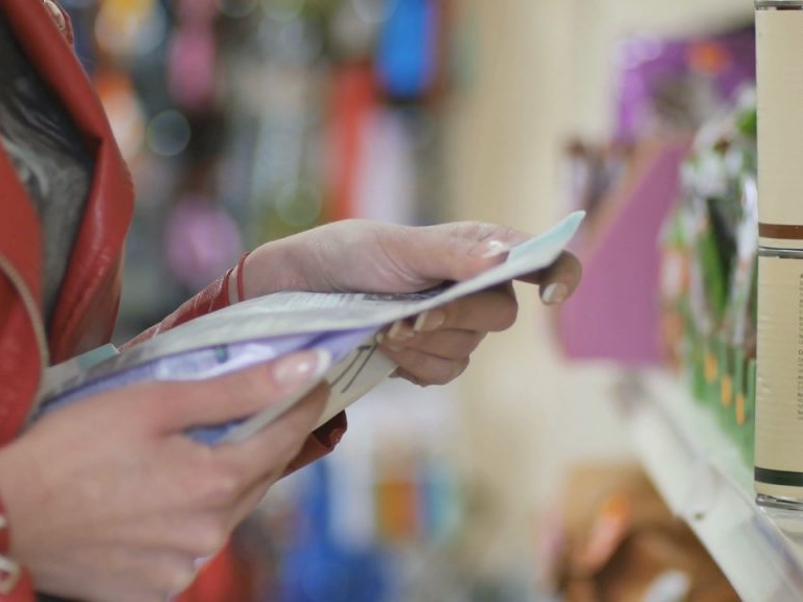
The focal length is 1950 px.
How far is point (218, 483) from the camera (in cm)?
77.9
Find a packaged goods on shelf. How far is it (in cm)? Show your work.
Pixel: (802, 378)
Edges: (800, 507), (802, 252)
Size in the image = √((802 − 800)² + (507 − 252)²) = 255 px
Actual size ≈ 11.1 cm
Depth = focal length × actual size ÷ size in the image = 1950 × 11.1 ÷ 255 = 84.9 cm
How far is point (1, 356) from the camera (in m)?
0.787
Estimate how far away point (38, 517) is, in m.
0.759
